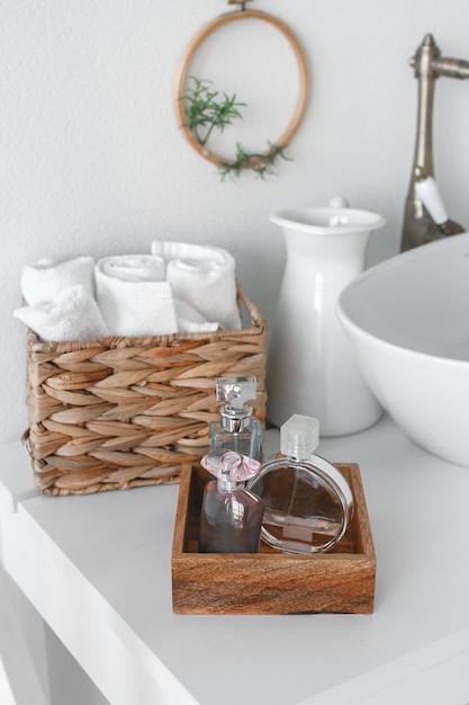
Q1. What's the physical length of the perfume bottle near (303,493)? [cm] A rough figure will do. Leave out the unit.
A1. 11

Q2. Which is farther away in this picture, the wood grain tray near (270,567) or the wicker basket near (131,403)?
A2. wicker basket

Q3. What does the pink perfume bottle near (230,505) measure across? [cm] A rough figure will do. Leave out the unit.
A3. 5

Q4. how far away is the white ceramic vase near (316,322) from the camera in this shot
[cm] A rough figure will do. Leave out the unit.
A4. 124

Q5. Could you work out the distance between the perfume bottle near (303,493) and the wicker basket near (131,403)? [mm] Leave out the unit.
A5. 187

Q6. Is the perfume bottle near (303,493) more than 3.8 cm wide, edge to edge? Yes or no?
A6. Yes

